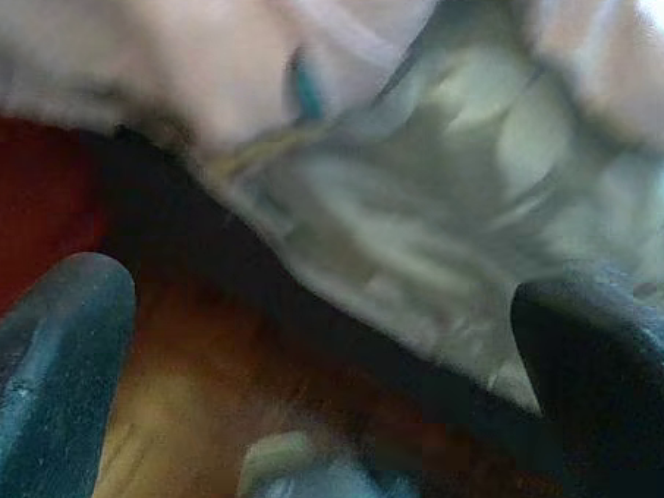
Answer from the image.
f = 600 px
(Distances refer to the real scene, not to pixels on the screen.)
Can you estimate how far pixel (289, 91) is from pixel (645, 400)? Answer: 17.2 cm
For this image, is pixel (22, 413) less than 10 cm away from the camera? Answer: yes
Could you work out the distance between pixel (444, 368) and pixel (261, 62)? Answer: 30.9 cm
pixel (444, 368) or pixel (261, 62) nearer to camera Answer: pixel (261, 62)
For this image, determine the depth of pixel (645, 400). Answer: 7.1 cm
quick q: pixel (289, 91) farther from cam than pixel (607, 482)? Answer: yes
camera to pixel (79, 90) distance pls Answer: 27.5 cm
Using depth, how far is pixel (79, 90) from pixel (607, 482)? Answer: 27.2 cm
